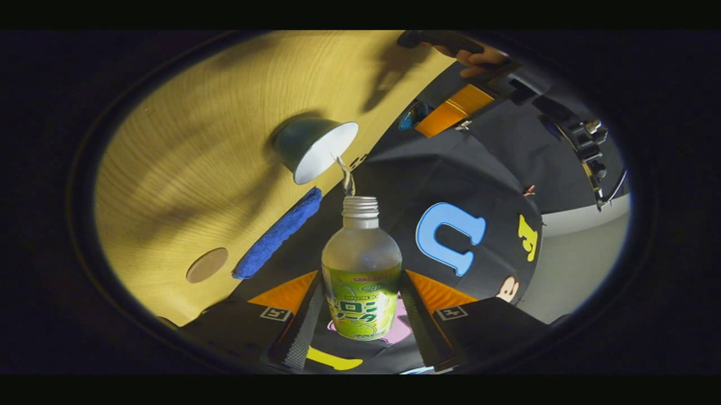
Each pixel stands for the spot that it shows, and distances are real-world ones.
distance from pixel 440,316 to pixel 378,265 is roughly 6 cm
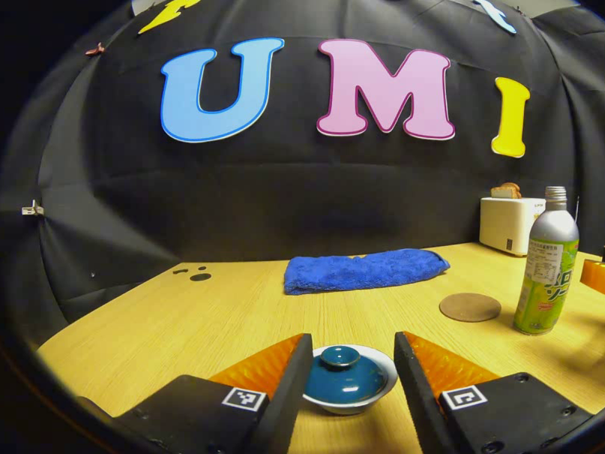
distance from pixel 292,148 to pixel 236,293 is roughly 39 cm
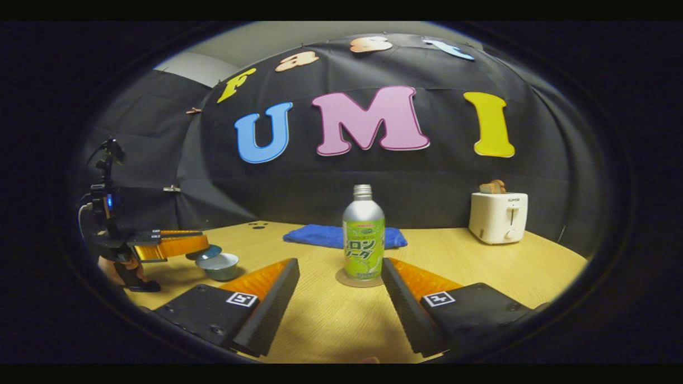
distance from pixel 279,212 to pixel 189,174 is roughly 47 cm
